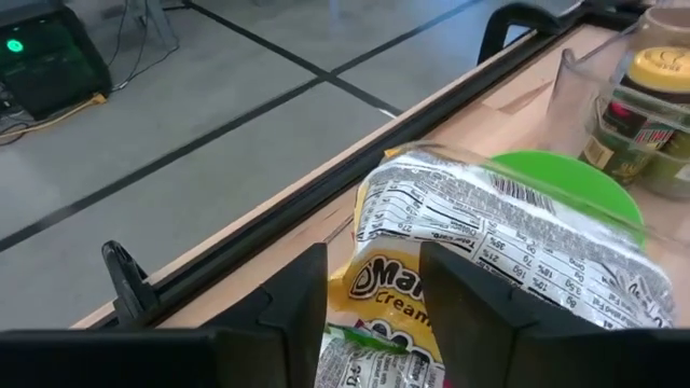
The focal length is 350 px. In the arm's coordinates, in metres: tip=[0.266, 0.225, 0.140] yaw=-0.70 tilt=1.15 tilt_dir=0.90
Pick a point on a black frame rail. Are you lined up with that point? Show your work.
Black frame rail: at (233, 251)
Spot straight below the gripper: (380, 310)
Offset right in the picture ≈ -0.114 m
Offset up in the picture ≈ 0.107 m
Picture right, in the arm's axes = (cos(yaw), sin(yaw)) = (cos(-0.70), sin(-0.70)) = (0.765, -0.644)
Picture up, in the arm's axes = (-sin(yaw), cos(yaw)) = (0.644, 0.765)
Move = offset right × picture right + offset up × picture up = -0.114 × (0.765, -0.644) + 0.107 × (0.644, 0.765) = (-0.018, 0.155) m
New position = tip + move = (0.266, 0.225) + (-0.018, 0.155) = (0.248, 0.380) m
Length of the move = √((-0.018)² + 0.155²) = 0.156 m
Lined up (within 0.02 m)? 0.156 ≥ 0.02, so no
